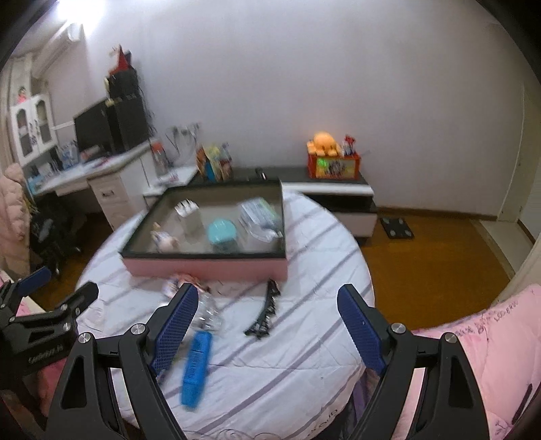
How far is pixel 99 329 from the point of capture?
8.83 inches

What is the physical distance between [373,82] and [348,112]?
1.014 feet

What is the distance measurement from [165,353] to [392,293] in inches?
49.28

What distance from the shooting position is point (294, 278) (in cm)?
30.4

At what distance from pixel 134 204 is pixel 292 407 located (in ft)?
4.383

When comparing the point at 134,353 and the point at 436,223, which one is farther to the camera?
the point at 436,223

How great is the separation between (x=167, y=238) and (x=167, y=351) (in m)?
0.290

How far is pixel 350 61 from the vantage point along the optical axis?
3.023 ft

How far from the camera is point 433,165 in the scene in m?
1.276

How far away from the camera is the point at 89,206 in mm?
1808

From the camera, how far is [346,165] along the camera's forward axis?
1.188m

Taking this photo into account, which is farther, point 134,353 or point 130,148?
point 130,148

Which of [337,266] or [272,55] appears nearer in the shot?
[337,266]

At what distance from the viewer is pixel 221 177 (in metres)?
1.290

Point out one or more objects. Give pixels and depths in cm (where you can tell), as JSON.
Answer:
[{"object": "blue rectangular case", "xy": [196, 366], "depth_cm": 19.5}, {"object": "pink-sided box", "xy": [203, 266], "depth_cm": 28.9}, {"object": "white desk", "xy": [101, 179], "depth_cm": 95.0}, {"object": "teal container", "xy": [221, 234], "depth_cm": 33.9}, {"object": "pink quilt", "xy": [490, 345]}, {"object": "clear plastic bottle", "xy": [208, 313]}]

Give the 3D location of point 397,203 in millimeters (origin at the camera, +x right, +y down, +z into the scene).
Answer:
(1144, -249, 1550)

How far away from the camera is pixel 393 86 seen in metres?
0.969

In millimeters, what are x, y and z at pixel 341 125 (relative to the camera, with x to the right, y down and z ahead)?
(507, -723, 1219)
